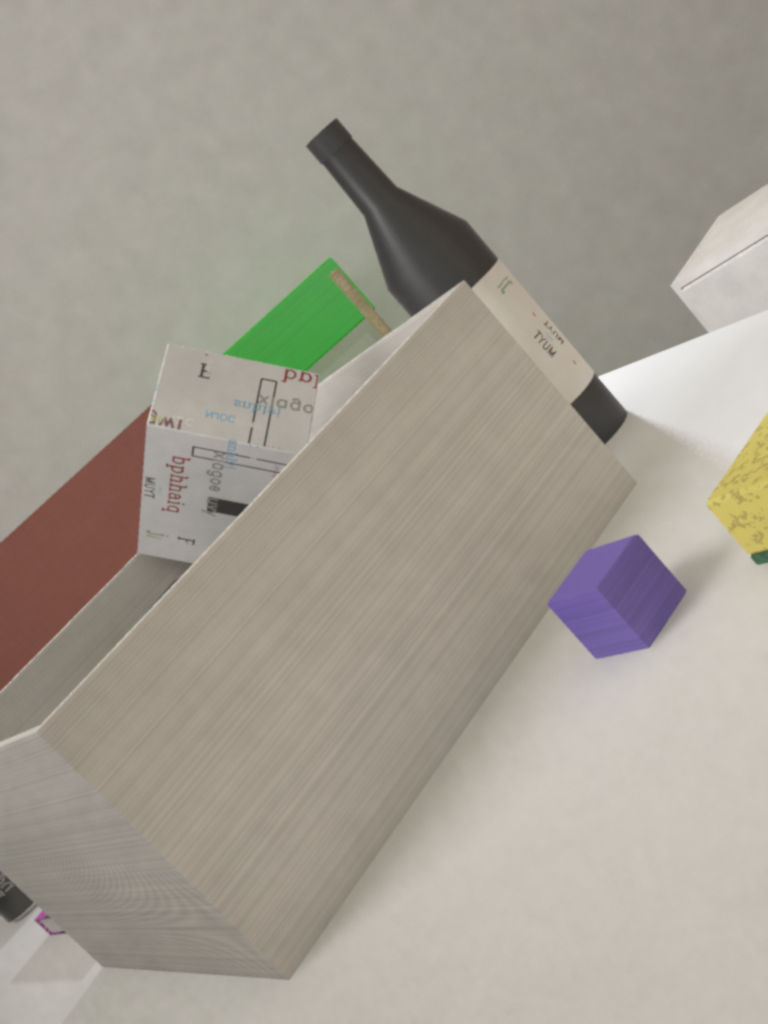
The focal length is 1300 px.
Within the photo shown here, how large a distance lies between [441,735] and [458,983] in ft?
0.664

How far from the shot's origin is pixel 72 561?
1.871 metres

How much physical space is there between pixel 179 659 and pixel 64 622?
1.277m

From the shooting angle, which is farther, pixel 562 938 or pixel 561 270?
pixel 561 270

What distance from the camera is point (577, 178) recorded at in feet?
11.209

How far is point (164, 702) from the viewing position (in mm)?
623

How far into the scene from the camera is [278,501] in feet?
2.250

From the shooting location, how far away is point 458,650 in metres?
0.721

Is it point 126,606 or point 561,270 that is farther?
point 561,270

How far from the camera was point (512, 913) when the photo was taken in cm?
52.1

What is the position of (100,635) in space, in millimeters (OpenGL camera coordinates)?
(-192, -84, -883)

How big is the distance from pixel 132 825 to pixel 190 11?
3.041 m

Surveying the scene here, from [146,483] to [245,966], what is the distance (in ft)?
1.065

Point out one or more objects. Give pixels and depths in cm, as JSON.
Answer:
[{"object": "cube", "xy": [617, 597], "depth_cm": 61.9}]

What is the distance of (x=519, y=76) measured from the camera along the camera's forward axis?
335.7 cm

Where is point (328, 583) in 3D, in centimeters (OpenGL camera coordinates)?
(-2.9, -3.8, -68.8)

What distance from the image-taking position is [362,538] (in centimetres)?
70.7

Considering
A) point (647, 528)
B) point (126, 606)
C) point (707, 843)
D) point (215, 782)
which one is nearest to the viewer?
point (707, 843)
